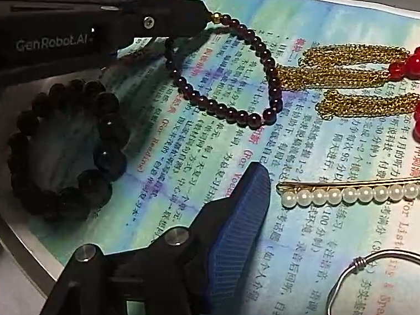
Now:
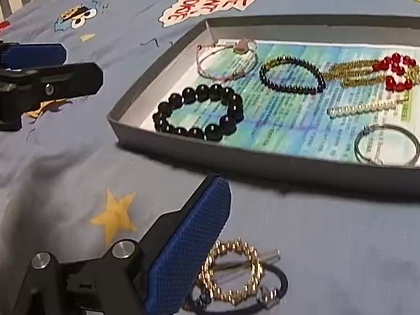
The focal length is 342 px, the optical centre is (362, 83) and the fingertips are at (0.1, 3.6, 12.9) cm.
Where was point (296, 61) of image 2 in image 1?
[239, 31]
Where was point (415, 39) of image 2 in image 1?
out of view
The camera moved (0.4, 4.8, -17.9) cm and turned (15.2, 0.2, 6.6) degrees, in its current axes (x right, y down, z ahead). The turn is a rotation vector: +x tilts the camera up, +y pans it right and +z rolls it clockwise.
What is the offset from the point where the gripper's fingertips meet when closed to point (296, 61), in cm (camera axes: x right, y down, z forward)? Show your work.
In image 1: (239, 31)
Lens distortion: small
With the camera's turn undone = (239, 31) rotated by (-15.2, -0.2, -6.6) degrees = (238, 137)
Shift in y = 137 - 61 = 76 px
Pixels from centre = 137 - 83 = 54 px
Depth = (focal length * move down - pixels from centre * move ahead) / shift = (342 * 4.8 - 54 * (-17.9)) / 76 = (1641.6 - (-966.6)) / 76 = 2608.2 / 76 = 34.3 cm
Right of the camera ~ -6.8 cm
Down from the camera ~ -2.2 cm
From the fingertips = (right, down, depth) - fingertips = (-6.8, -2.2, 34.3) - (0.1, 3.6, 12.9) = (-6.9, -5.8, 21.4) cm
Between the fingers? no
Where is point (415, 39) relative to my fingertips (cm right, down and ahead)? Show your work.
In image 1: out of view, so can't triangulate
Depth by eye ~ 35.1 cm
Right of the camera = (x - centre x) * depth / focal length = (415 - 362) * 35.1 / 342 = 5.4 cm
Down from the camera = (y - centre y) * depth / focal length = (39 - 83) * 35.1 / 342 = -4.5 cm
From the fingertips = (right, down, depth) - fingertips = (5.4, -4.5, 35.1) - (0.1, 3.6, 12.9) = (5.3, -8.1, 22.2) cm
Between the fingers? no
